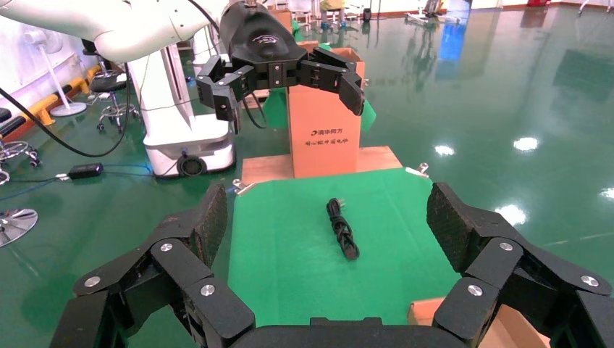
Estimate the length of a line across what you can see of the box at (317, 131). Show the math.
Actual size ≈ 36.0 cm
Edges: (289, 131), (360, 131)
Size in the image = 360 − 289 = 71 px
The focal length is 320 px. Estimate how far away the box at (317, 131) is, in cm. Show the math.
Depth = focal length × actual size / size in the image = 320 × 36.0 / 71 = 162.3 cm
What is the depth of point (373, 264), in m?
0.701
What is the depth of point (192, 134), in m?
2.002
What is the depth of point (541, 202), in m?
1.649
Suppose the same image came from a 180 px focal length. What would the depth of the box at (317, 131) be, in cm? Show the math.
Depth = focal length × actual size / size in the image = 180 × 36.0 / 71 = 91.3 cm
